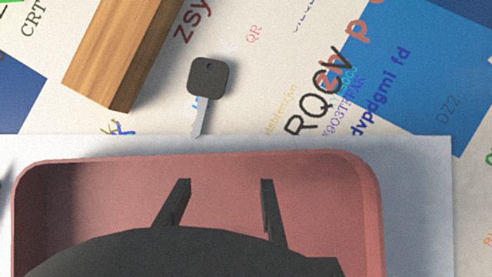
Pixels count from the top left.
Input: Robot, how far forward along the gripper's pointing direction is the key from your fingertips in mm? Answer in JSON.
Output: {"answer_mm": 40}
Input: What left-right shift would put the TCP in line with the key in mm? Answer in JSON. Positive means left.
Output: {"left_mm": 14}
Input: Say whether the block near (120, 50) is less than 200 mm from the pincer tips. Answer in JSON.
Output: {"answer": true}
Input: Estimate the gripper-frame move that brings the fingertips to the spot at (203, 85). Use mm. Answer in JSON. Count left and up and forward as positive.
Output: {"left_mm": 16, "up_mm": 48, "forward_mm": 41}
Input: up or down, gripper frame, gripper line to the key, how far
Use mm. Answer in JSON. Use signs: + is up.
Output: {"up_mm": 47}
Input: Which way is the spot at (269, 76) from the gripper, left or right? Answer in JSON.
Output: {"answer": "right"}
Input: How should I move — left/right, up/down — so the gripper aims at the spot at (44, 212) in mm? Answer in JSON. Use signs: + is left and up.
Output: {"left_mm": 121, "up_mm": -32}
